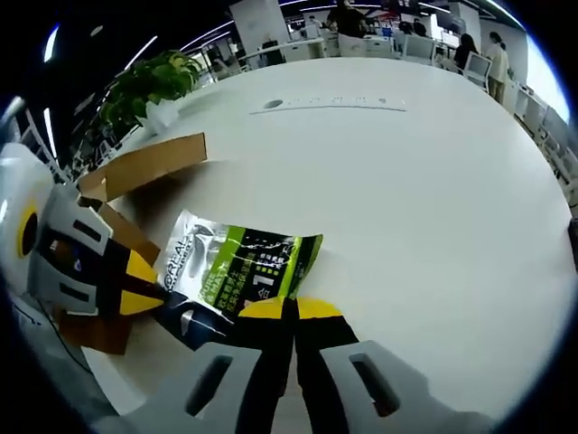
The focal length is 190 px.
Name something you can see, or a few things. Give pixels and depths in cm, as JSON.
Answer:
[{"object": "brown cardboard shoe box", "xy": [135, 170], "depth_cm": 13.7}, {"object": "pouch", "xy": [237, 271], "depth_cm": 14.5}, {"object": "potted plant", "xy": [150, 86], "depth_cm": 35.4}]

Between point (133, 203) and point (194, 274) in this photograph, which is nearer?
point (194, 274)

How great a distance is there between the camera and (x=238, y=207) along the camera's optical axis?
0.19m

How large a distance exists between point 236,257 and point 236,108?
0.37 meters

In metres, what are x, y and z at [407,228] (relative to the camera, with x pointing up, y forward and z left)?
(-0.012, 0.133, -0.095)

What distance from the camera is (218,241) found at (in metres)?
0.16

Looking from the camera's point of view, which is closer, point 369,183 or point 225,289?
point 225,289

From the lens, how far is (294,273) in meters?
0.13

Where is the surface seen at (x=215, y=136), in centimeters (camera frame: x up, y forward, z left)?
(14.2, 31.4, 13.8)

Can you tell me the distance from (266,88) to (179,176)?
0.35 metres

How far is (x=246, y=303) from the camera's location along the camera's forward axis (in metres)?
0.13

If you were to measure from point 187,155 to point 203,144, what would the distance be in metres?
0.04

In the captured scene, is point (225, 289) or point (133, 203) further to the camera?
point (133, 203)

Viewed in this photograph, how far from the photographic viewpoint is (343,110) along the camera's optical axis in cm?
26.3

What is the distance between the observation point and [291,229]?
0.523ft

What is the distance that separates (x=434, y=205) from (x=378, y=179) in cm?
6.1

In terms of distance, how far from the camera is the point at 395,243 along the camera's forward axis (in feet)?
0.42

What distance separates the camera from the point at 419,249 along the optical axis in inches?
4.73
